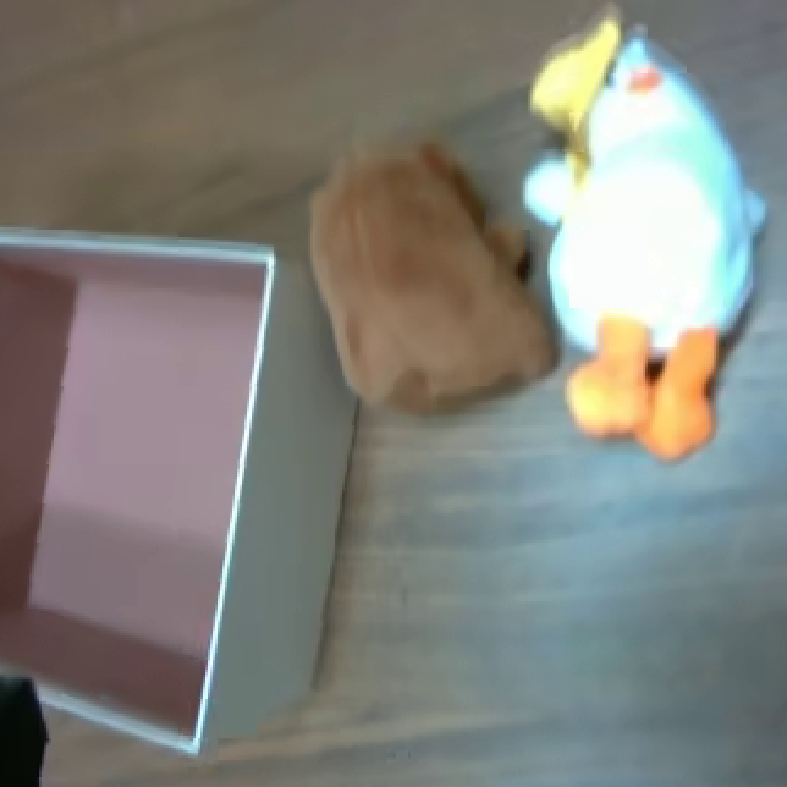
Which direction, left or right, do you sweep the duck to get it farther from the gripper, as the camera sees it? right
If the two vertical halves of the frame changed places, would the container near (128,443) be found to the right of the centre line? yes
